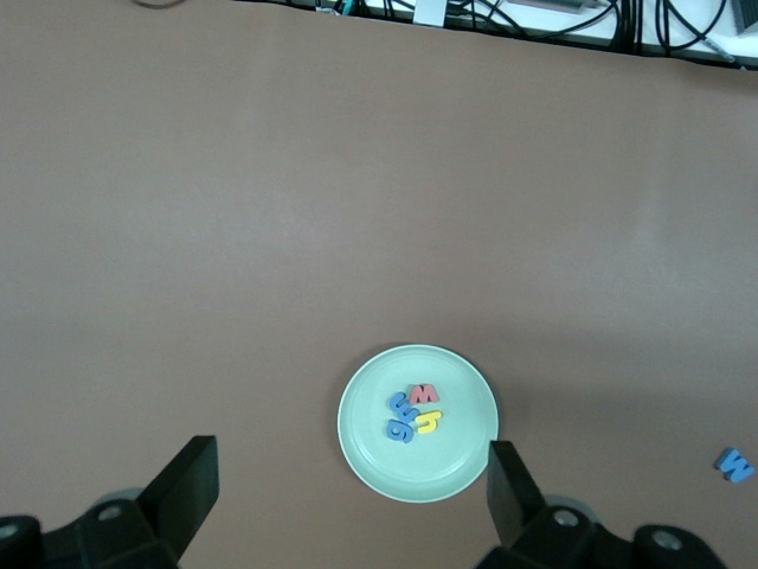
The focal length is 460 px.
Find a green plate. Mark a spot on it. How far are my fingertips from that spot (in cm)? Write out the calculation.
Where the fingertips would meet: at (353, 463), depth ≈ 16.4 cm
Green plate: at (424, 468), depth ≈ 58.9 cm
Ahead = object depth - fingertip depth = 58.9 - 16.4 = 42.5 cm
Right of the fingertips ≈ 6.4 cm
Down from the fingertips ≈ 16.8 cm
Straight-line distance = √(ahead² + right² + down²) = √(42.5² + 6.4² + 16.8²) = 46.1 cm
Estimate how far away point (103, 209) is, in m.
0.596
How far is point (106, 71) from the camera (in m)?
0.592
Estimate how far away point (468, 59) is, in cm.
58.5
